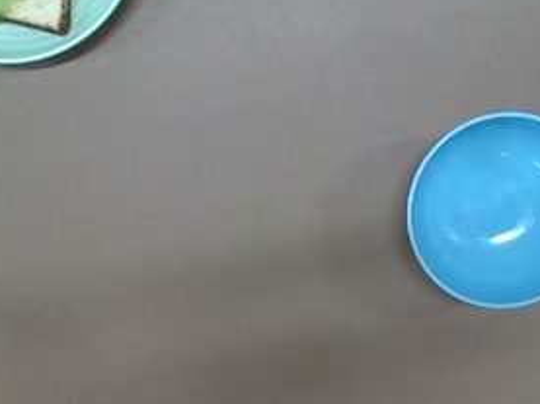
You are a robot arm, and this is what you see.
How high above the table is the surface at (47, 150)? Around 0.000 m.
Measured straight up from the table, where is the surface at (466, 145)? Around 0.016 m.
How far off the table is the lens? Around 0.557 m.
